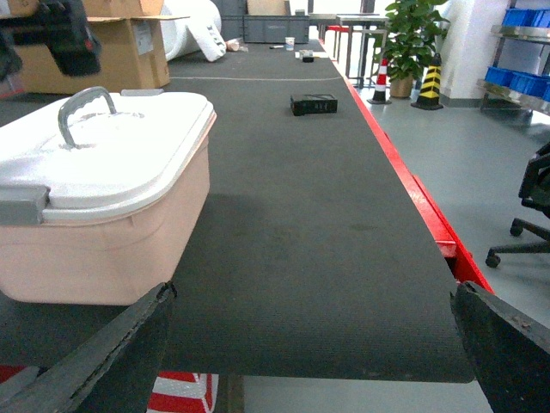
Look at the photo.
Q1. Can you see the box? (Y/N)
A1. Y

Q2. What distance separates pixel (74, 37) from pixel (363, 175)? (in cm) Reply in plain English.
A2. Best guess: 52.2 cm.

